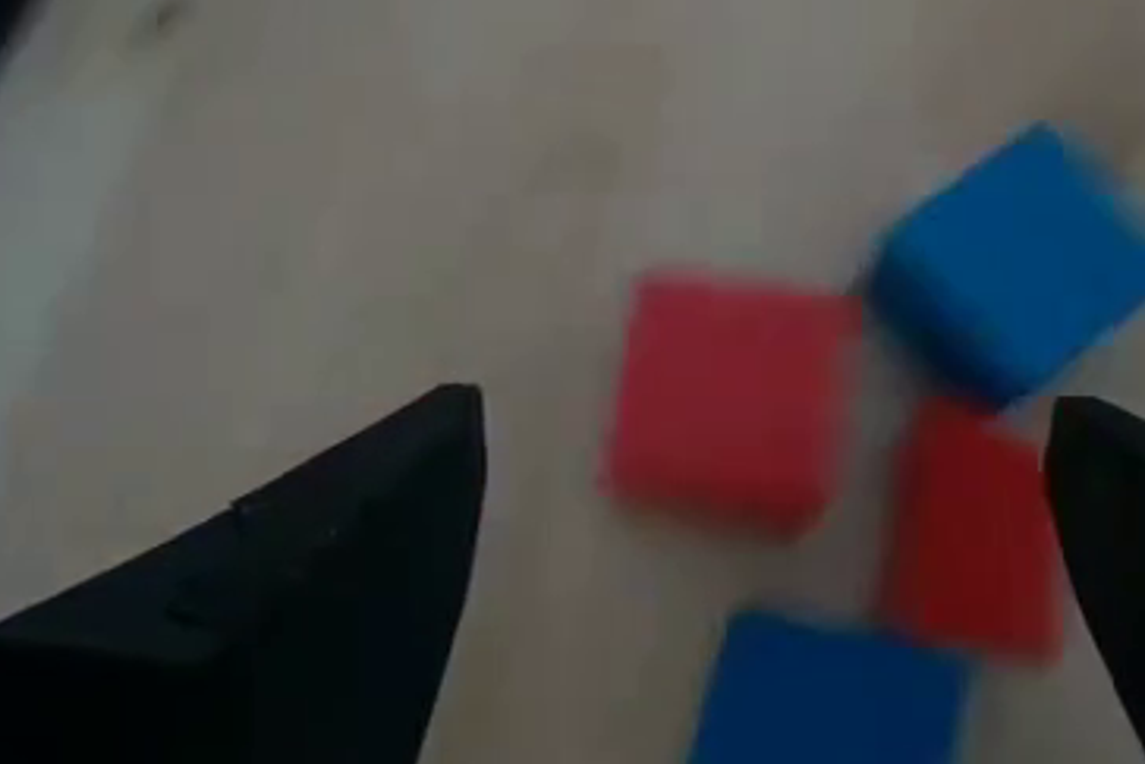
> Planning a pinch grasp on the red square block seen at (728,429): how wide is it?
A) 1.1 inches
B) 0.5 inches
A) 1.1 inches
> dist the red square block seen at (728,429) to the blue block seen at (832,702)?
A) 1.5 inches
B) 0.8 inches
A) 1.5 inches
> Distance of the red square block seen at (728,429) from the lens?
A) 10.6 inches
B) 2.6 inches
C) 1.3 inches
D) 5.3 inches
D) 5.3 inches
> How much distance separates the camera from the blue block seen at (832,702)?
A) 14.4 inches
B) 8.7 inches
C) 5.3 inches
C) 5.3 inches
